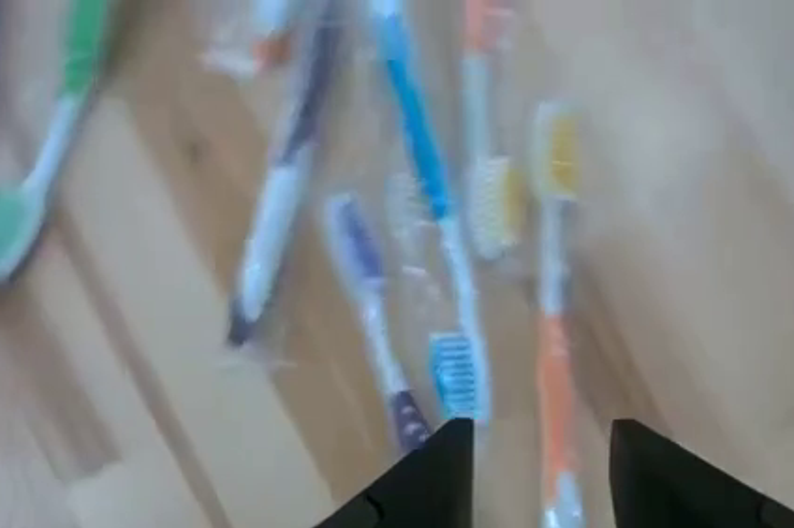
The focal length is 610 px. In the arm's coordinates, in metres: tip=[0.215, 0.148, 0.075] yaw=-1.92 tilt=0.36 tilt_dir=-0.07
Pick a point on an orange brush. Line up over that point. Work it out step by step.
Orange brush: pixel (551, 356)
Where the gripper would land: (545, 392)
Gap right in the picture ≈ 0.002 m
Gap up in the picture ≈ 0.012 m
Picture right, in the arm's axes = (cos(yaw), sin(yaw)) = (cos(-1.92), sin(-1.92)) = (-0.342, -0.940)
Picture up, in the arm's axes = (-sin(yaw), cos(yaw)) = (0.940, -0.342)
Move = gap right × picture right + gap up × picture up = 0.002 × (-0.342, -0.940) + 0.012 × (0.940, -0.342) = (0.011, -0.006) m
Goal = tip + move = (0.215, 0.148) + (0.011, -0.006) = (0.226, 0.142) m
Length of the move = √(0.011² + (-0.006)²) = 0.013 m
Lined up already (within 0.02 m)? 0.013 < 0.02, so yes
